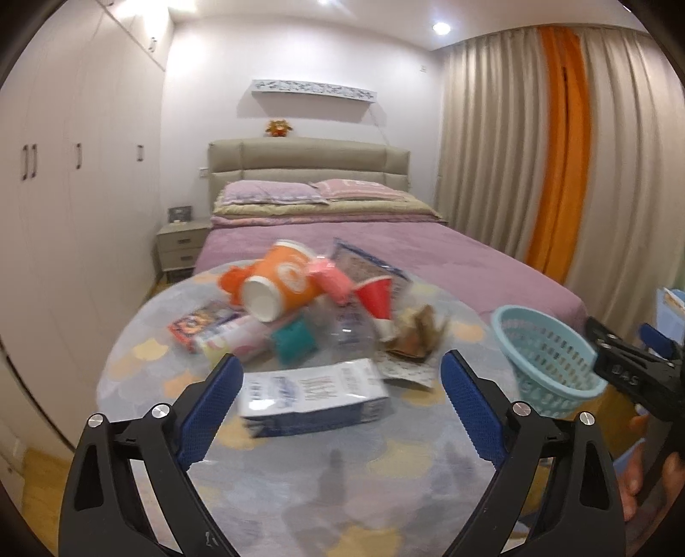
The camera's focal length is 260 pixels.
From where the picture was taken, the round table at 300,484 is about 17 cm away.
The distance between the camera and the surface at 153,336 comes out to 31 cm.
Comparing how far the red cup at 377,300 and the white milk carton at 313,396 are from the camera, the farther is the red cup.
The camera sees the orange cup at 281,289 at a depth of 29 cm.
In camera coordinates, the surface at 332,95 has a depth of 202 cm.
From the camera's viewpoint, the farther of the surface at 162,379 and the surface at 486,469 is the surface at 162,379.
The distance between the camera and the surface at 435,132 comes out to 255 cm.
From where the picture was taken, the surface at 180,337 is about 29 cm away.
